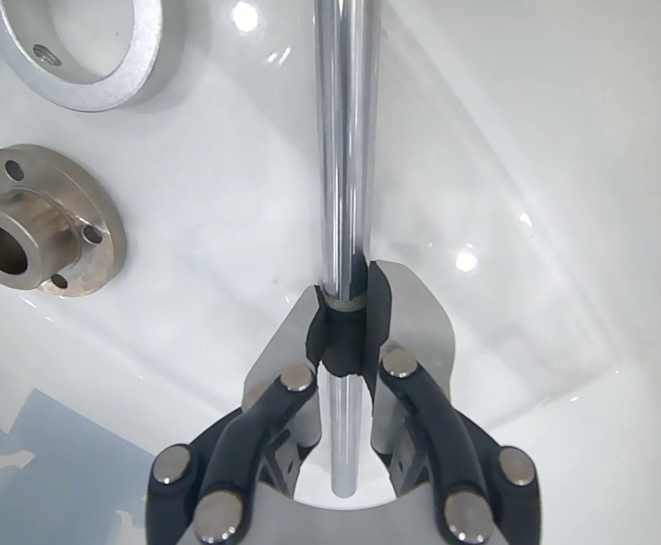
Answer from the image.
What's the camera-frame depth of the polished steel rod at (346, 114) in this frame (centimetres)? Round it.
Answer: 9
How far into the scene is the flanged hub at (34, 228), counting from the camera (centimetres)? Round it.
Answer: 11
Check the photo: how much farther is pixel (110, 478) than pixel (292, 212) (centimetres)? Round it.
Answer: 12
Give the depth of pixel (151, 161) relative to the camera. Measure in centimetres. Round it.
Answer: 11
